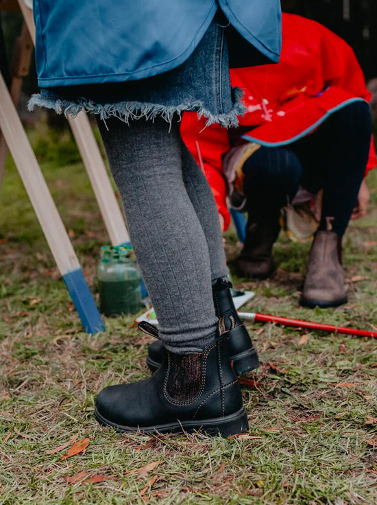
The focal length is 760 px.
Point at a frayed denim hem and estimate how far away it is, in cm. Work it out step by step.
Location: (140, 108)
Opposite edges: (27, 104), (243, 112)
Size in pixels = √((243 − 27)² + (112 − 104)²) = 216 px
Physical size ≈ 27.8 cm
Depth = focal length × physical size / size in pixels = 760 × 27.8 / 216 = 97.8 cm
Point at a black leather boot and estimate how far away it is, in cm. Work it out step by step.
Location: (179, 396)
Opposite edges: (94, 412), (238, 385)
Size in pixels = √((238 − 94)² + (412 − 385)²) = 147 px
Physical size ≈ 20.8 cm
Depth = focal length × physical size / size in pixels = 760 × 20.8 / 147 = 107.5 cm
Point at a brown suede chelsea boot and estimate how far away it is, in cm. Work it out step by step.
Location: (324, 273)
Opposite edges: (321, 307), (327, 231)
Size in pixels = √((327 − 321)² + (307 − 231)²) = 76 px
Physical size ≈ 15.7 cm
Depth = focal length × physical size / size in pixels = 760 × 15.7 / 76 = 157.0 cm
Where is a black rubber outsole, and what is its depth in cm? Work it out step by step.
Location: (189, 426)
Opposite edges: (100, 423), (248, 425)
Size in pixels = √((248 − 100)² + (425 − 423)²) = 148 px
Physical size ≈ 20.9 cm
Depth = focal length × physical size / size in pixels = 760 × 20.9 / 148 = 107.3 cm
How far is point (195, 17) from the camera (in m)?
0.942
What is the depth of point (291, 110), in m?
1.553
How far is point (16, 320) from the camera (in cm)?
156.0
